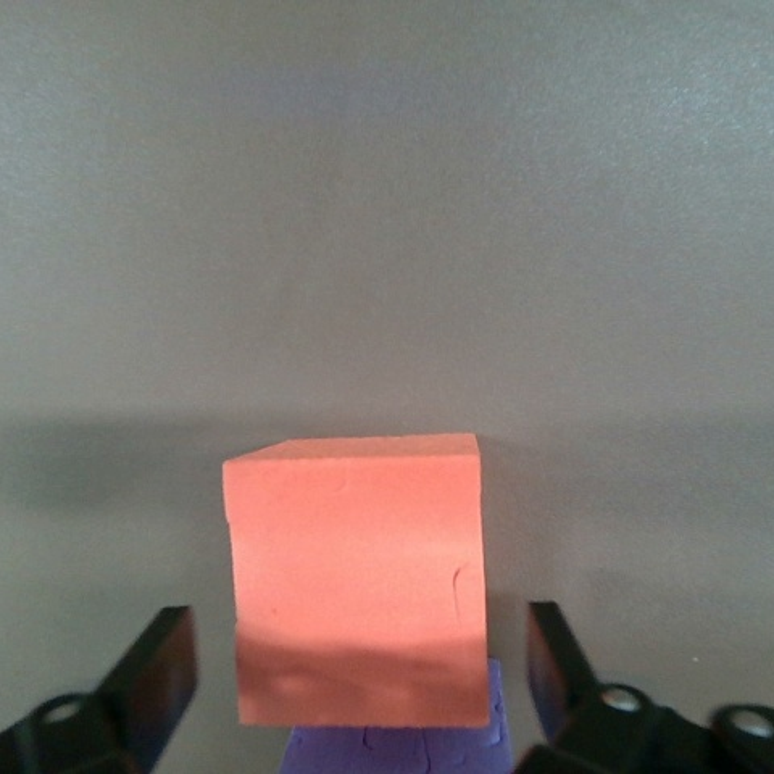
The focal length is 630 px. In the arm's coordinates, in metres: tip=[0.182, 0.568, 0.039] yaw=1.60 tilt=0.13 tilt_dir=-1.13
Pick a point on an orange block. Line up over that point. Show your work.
Orange block: at (355, 582)
Going straight down, the gripper lands at: (362, 616)
Offset right in the image ≈ 0.003 m
Offset up in the image ≈ 0.020 m
Image right, in the arm's axes = (cos(yaw), sin(yaw)) = (cos(1.60), sin(1.60)) = (-0.029, 1.000)
Image up, in the arm's axes = (-sin(yaw), cos(yaw)) = (-1.000, -0.029)
Move = offset right × image right + offset up × image up = 0.003 × (-0.029, 1.000) + 0.020 × (-1.000, -0.029) = (-0.020, 0.002) m
Goal = tip + move = (0.182, 0.568) + (-0.020, 0.002) = (0.162, 0.570) m
Length of the move = √((-0.020)² + 0.002²) = 0.02010 m
Lined up already (within 0.02 m)? 0.02010 ≥ 0.02, so no
